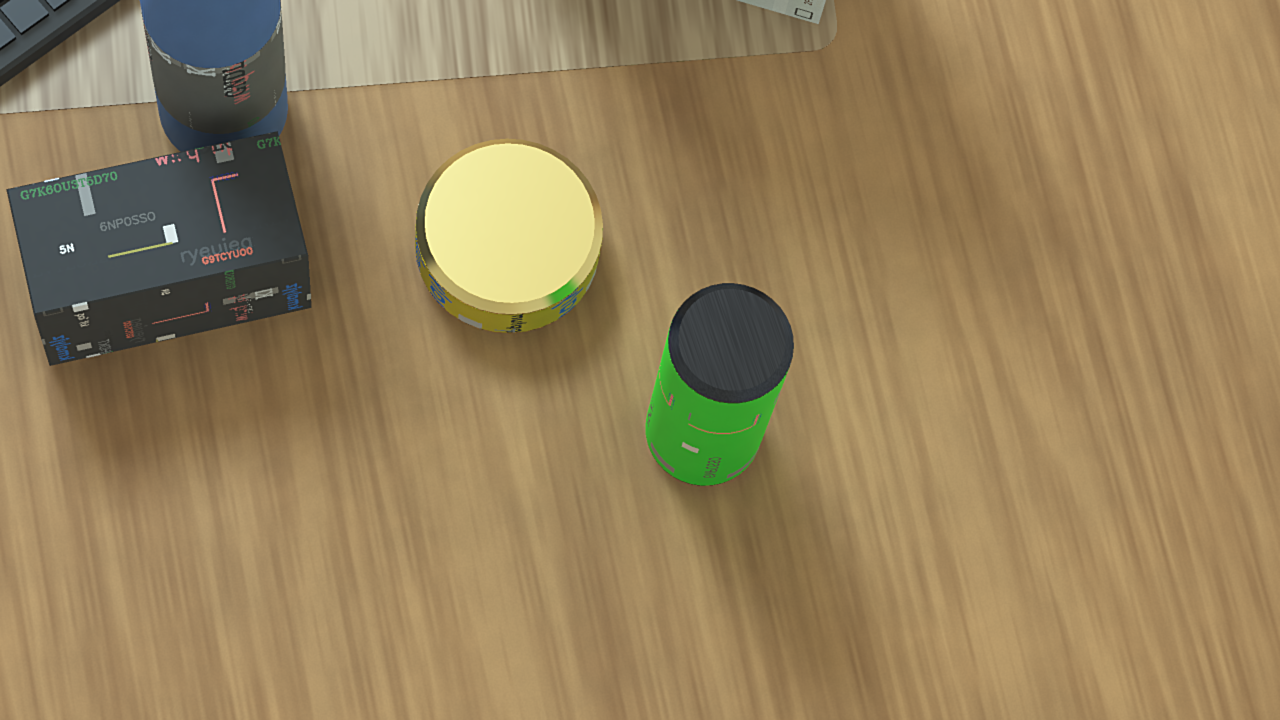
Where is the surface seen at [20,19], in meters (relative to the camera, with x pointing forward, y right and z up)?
(1.519, -0.286, 0.157)

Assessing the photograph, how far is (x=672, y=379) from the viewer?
54.51 inches

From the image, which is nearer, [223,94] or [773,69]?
[223,94]

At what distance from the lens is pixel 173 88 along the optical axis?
4.752 ft

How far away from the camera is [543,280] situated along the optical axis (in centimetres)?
148.0

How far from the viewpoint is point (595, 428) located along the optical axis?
1.497m

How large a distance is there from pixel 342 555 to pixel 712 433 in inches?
7.20

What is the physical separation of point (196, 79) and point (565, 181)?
0.178 m

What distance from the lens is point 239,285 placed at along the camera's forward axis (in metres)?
1.451

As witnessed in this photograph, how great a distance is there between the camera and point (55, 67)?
1.531 meters

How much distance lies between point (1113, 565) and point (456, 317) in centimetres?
32.0

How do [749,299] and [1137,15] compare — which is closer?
[749,299]

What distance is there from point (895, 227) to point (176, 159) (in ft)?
1.108

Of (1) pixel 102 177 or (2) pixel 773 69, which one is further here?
(2) pixel 773 69

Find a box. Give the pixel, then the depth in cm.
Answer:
(161,248), 143.3 cm

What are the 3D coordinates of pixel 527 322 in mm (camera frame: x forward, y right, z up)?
(1492, -51, 17)

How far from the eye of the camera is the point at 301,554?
4.817ft

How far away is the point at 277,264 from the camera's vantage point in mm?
1438
